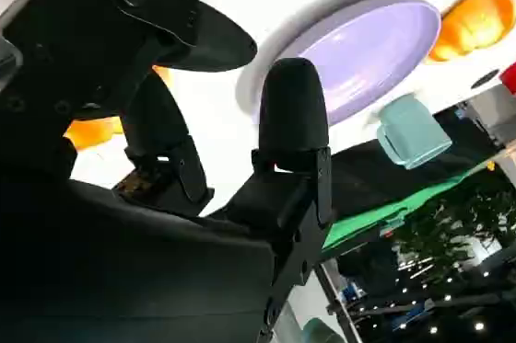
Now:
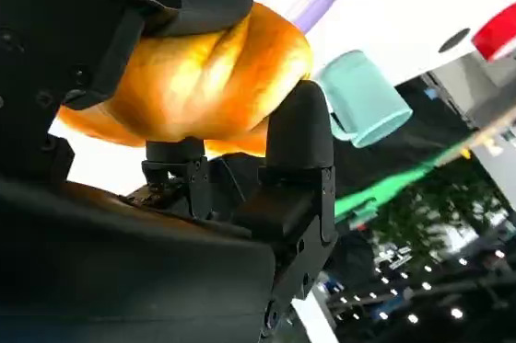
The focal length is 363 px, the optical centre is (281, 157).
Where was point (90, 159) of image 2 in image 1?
[216, 176]
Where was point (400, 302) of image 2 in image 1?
[420, 312]
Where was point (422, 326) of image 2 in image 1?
[443, 338]
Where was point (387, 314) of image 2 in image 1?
[406, 324]
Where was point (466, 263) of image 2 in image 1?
[489, 275]
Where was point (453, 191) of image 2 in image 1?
[477, 202]
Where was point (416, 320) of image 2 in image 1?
[436, 331]
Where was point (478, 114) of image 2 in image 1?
[504, 131]
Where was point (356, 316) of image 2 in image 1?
[374, 326]
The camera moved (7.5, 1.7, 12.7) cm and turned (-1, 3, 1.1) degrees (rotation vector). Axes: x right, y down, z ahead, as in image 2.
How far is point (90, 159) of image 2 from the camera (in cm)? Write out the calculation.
In image 1: (216, 176)
Lens distortion: small
Without the rotation = (216, 176) rotated by (1, -3, -1.1) degrees = (197, 171)
Shift in x = 197 - 90 = 107 px
Pixels from centre = 197 - 281 = -84 px
Depth = (focal length × move right - pixels from centre × move ahead) / shift = (363 × 7.5 - (-84) × 12.7) / 107 = (2722.5 - (-1066.8)) / 107 = 3789.3 / 107 = 35.4 cm
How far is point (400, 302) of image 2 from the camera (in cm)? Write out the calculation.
In image 1: (420, 312)
Lens distortion: small
Without the rotation = (420, 312) rotated by (1, -3, -1.1) degrees = (401, 299)
Shift in y = 299 - 302 = -3 px, too small to triangulate
Depth by eye ≈ 452.4 cm
